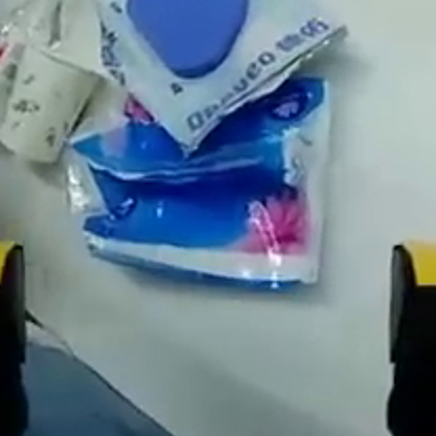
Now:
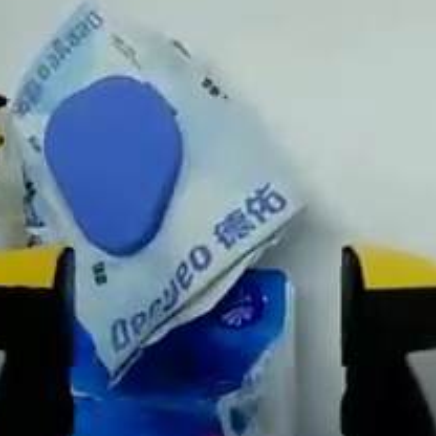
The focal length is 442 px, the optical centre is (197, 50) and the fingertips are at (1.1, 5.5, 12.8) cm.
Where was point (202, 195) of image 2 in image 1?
[264, 30]
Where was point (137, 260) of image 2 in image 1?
[209, 77]
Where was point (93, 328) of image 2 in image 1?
[169, 124]
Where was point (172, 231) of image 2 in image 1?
[239, 55]
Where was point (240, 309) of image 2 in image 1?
[288, 103]
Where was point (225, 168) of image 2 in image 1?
[284, 13]
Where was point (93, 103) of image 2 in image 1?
out of view
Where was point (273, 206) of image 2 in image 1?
[320, 30]
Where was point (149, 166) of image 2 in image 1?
[221, 15]
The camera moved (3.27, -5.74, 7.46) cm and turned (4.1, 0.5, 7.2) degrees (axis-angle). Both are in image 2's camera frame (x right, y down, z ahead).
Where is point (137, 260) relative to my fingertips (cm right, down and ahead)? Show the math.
Same point in image 1: (209, 77)
Lens distortion: too large to triangulate
Depth by eye ≈ 17.0 cm
Right of the camera ≈ -2.5 cm
Down from the camera ≈ 8.9 cm
Offset = (right, down, depth) - fingertips = (-2.5, 8.9, 17.0) - (1.1, 5.5, 12.8) = (-3.6, 3.4, 4.2) cm
If I closed now, would that point be between the fingertips? no
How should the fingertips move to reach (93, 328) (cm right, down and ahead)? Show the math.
Same point in image 1: (169, 124)
Lens distortion: too large to triangulate
Depth by eye ≈ 15.3 cm
Right of the camera ≈ -4.3 cm
Down from the camera ≈ 11.5 cm
Offset = (right, down, depth) - fingertips = (-4.3, 11.5, 15.3) - (1.1, 5.5, 12.8) = (-5.4, 6.0, 2.5) cm
If I closed now, would that point be between the fingertips? no
